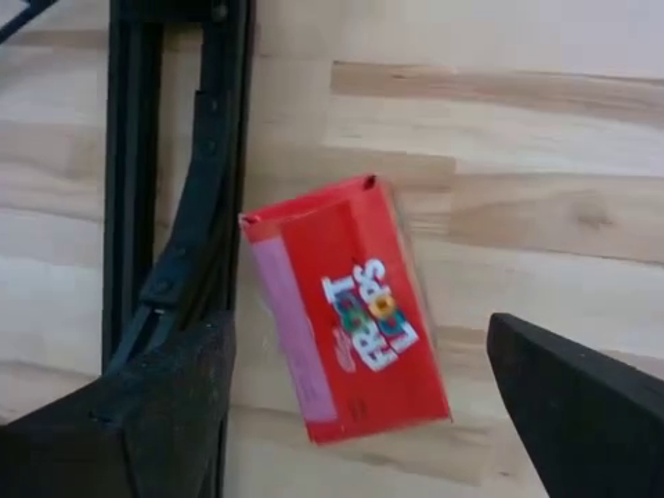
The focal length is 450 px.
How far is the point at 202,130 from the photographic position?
8.86 inches

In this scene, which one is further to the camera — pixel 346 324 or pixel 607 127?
pixel 607 127

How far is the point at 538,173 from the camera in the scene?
0.727ft

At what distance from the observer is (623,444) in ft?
0.215

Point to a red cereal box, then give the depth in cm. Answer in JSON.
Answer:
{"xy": [353, 329], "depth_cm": 12.2}

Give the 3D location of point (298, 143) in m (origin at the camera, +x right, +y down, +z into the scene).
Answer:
(-0.018, -0.057, 0.241)

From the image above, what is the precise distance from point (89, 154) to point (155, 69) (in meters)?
0.068

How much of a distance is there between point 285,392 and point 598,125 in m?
0.217

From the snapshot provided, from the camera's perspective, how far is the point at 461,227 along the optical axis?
232mm

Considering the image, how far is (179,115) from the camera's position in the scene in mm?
251

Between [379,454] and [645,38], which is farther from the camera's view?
[379,454]

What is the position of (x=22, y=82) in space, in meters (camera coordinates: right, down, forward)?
(-0.188, -0.101, 0.266)

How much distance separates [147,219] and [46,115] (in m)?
0.093

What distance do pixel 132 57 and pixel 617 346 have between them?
0.290 meters

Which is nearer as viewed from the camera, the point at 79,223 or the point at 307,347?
the point at 307,347

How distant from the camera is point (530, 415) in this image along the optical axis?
3.50 inches

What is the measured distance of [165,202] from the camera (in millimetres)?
259

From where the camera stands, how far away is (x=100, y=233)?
271 mm
